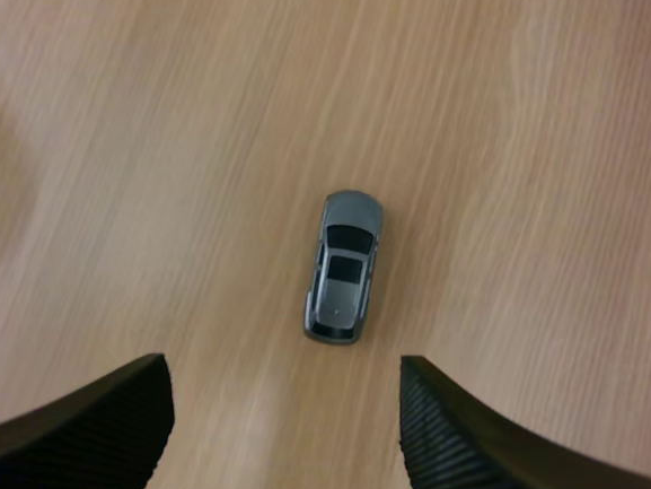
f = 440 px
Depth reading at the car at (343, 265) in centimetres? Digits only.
18
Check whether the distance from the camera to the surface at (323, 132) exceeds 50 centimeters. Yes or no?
No
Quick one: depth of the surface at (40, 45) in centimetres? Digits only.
22
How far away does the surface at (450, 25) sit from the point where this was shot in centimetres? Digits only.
22
